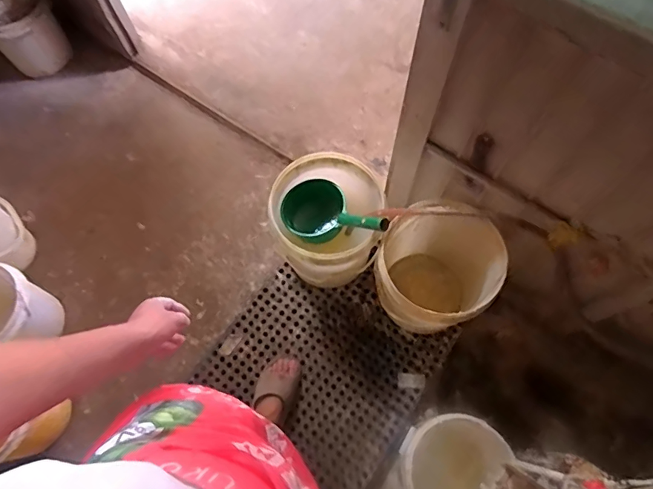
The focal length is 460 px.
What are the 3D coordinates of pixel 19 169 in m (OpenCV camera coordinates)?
(-1.161, -0.283, 1.722)

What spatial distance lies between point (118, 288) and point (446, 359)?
1059mm

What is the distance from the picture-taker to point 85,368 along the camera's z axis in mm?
494

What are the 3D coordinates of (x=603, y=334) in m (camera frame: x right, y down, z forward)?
(0.772, 0.250, 1.278)

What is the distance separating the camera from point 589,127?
0.795m

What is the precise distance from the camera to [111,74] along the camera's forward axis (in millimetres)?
1860

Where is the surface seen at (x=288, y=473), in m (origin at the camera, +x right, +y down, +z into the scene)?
(-0.046, 0.281, 0.566)

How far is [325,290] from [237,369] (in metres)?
0.363

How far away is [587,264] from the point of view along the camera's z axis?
1047mm

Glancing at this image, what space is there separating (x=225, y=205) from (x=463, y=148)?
100.4 centimetres

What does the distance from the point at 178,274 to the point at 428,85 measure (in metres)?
0.984

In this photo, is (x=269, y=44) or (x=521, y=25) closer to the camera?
(x=521, y=25)

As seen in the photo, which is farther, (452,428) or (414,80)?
(452,428)

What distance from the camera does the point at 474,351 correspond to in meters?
1.466

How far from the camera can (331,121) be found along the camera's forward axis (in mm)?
1980

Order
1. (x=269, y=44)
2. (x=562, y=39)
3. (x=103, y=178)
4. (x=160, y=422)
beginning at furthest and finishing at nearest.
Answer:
(x=269, y=44) → (x=103, y=178) → (x=562, y=39) → (x=160, y=422)

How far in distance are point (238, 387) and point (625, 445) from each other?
1.085 m

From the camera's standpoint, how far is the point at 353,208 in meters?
1.344

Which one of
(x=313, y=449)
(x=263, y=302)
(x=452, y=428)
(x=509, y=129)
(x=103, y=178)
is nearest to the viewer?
(x=509, y=129)

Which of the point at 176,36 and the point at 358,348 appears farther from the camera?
the point at 176,36

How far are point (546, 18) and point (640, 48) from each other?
13.3cm

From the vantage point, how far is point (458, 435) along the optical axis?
1.168 m

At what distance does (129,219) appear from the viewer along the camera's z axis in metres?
1.660
